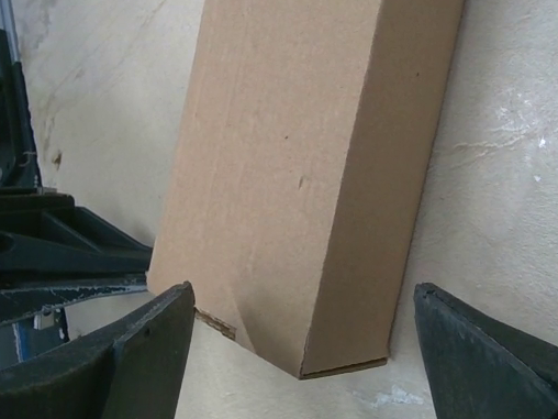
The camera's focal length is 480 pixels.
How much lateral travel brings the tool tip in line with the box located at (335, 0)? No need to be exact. 11 mm to the right
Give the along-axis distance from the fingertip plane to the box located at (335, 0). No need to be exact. 69 mm
